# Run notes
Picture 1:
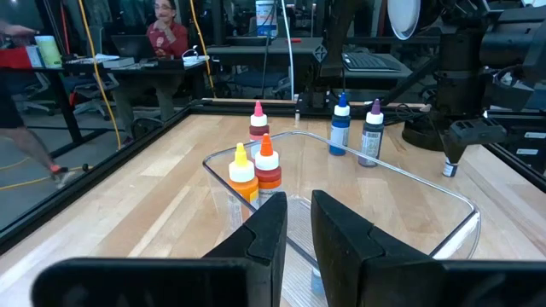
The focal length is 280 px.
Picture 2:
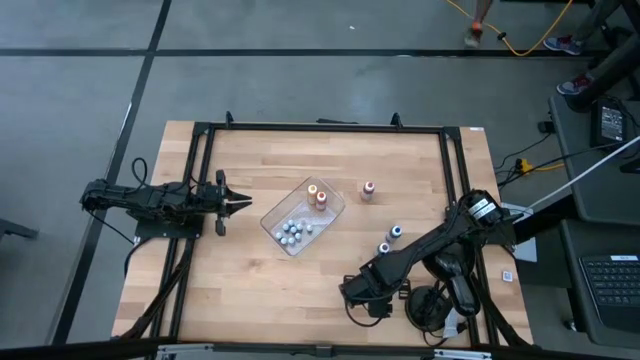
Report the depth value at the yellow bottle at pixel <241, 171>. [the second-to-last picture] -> ~0.299 meters
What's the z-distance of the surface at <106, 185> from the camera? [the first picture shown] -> ~0.447 meters
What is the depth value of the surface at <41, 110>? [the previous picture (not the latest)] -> ~3.449 meters
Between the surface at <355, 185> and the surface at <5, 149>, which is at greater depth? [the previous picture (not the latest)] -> the surface at <5, 149>
